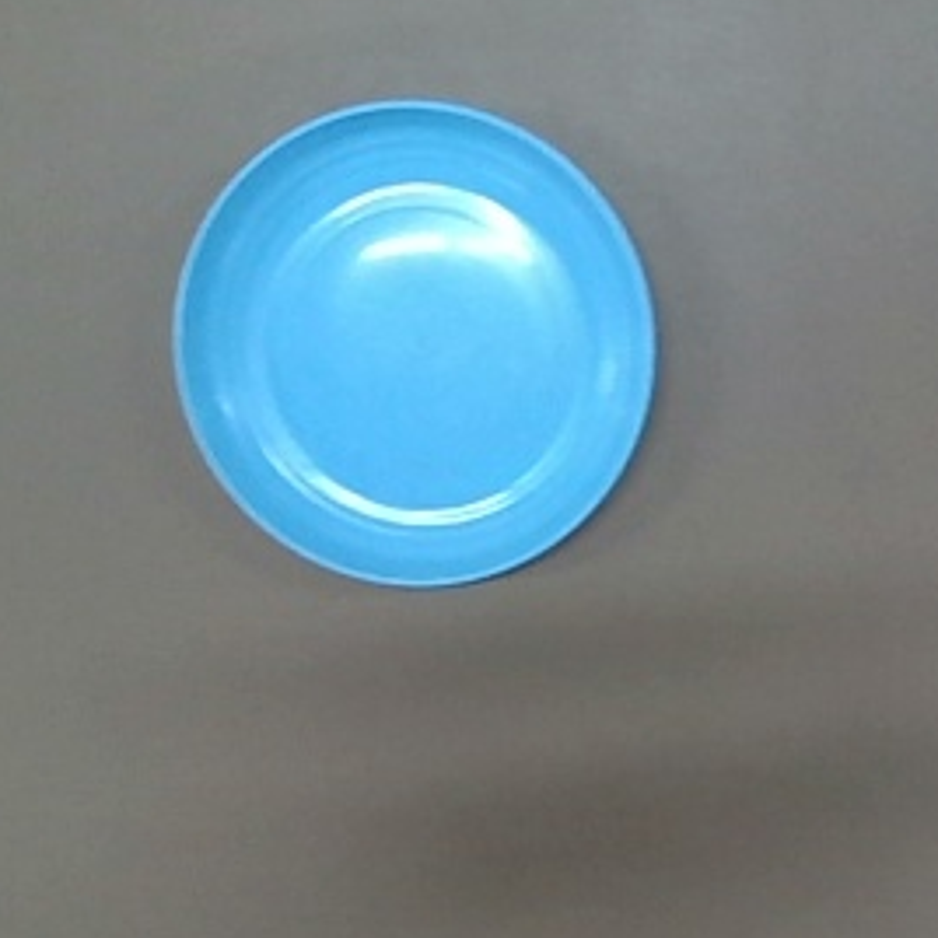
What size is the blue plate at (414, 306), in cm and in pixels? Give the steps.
Actual span ≈ 19.9 cm
Edge pixels: (414, 103), (414, 586)
Span in the image = 586 - 103 = 483 px
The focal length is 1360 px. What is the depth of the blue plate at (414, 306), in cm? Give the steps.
Depth = focal length × actual span / span in the image = 1360 × 19.9 / 483 = 56.0 cm
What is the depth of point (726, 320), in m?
0.577
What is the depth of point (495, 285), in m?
0.570
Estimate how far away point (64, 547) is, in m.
0.601
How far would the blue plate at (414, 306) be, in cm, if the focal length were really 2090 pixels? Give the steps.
Depth = focal length × actual span / span in the image = 2090 × 19.9 / 483 = 86.1 cm
